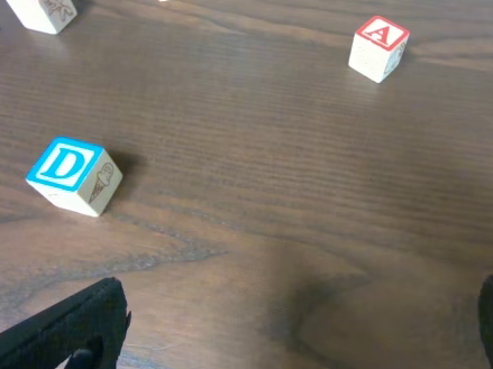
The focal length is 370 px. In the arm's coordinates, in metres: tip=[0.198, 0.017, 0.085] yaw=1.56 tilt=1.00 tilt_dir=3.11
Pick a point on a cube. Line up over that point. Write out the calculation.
Cube: at (73, 175)
Where the gripper would land: (289, 354)
Offset right in the image ≈ -0.115 m
Offset up in the image ≈ 0.079 m
Image right, in the arm's axes = (cos(yaw), sin(yaw)) = (cos(1.56), sin(1.56)) = (0.011, 1.000)
Image up, in the arm's axes = (-sin(yaw), cos(yaw)) = (-1.000, 0.011)
Move = offset right × image right + offset up × image up = -0.115 × (0.011, 1.000) + 0.079 × (-1.000, 0.011) = (-0.080, -0.114) m
New position = tip + move = (0.198, 0.017) + (-0.080, -0.114) = (0.118, -0.097) m
Length of the move = √((-0.080)² + (-0.114)²) = 0.139 m
Lined up before the move (within 0.02 m)? 0.139 ≥ 0.02, so no
